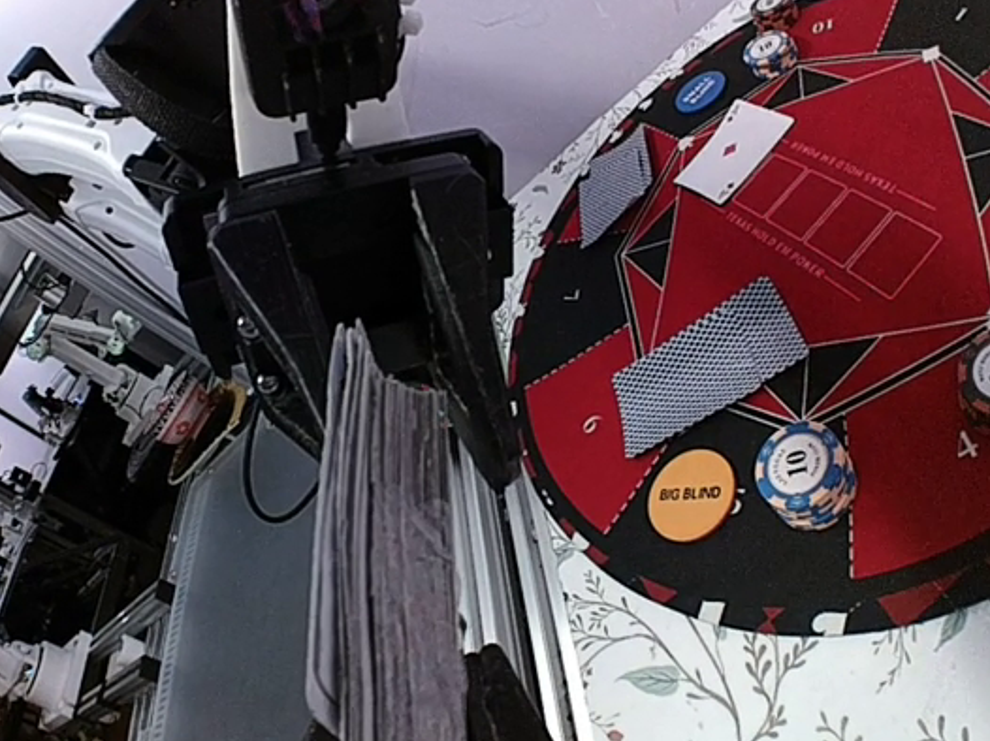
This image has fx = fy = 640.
1. Suppose the orange BIG BLIND disc was the goal and the gripper had been traveling to the right as the camera sees it. Has it overshot or stopped short?
Stopped short
2. Which way should the camera pan to push the orange BIG BLIND disc out of the frame as quickly as possible: right or left?
Left
